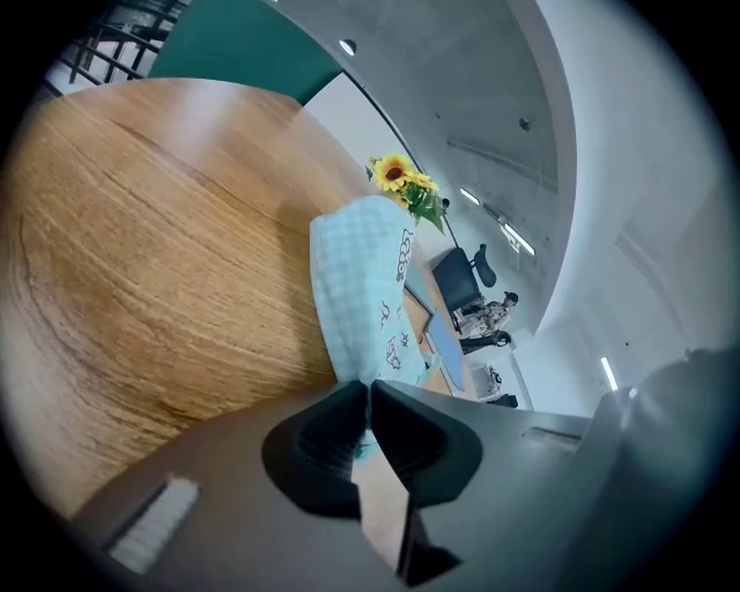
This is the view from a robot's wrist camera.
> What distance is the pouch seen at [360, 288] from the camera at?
Somewhere near 4.6 in.
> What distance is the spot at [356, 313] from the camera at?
Somewhere near 4.6 in.
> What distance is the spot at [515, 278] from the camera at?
Somewhere near 151.5 in.
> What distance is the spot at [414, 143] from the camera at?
Somewhere near 153.6 in.
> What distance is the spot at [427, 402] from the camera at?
Somewhere near 2.8 in.
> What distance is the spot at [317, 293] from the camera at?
Somewhere near 4.8 in.
